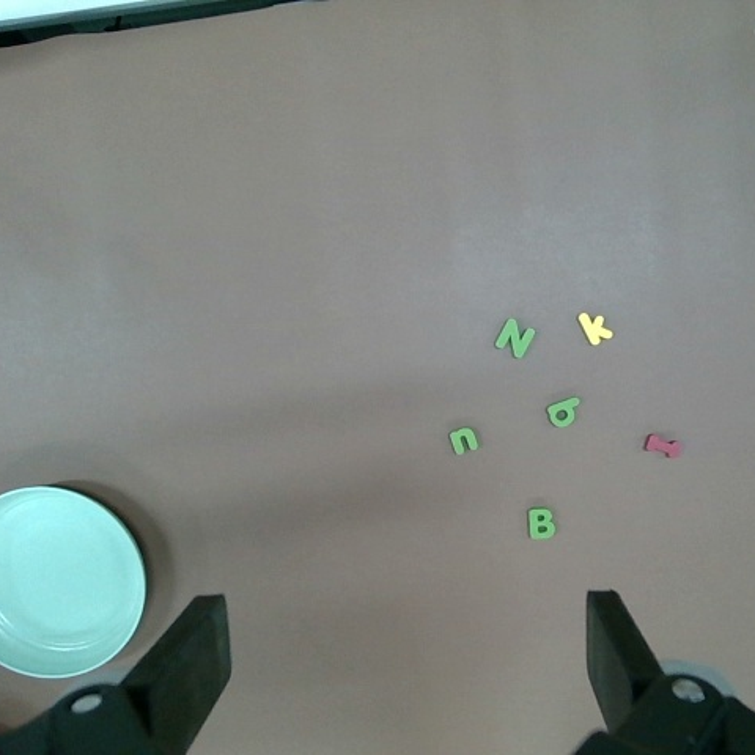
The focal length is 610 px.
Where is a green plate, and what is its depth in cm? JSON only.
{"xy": [44, 565], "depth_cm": 62.3}
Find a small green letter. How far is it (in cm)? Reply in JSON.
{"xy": [541, 518], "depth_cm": 61.4}
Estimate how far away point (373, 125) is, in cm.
58.3
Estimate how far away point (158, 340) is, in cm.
60.7
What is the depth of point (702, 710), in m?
0.098
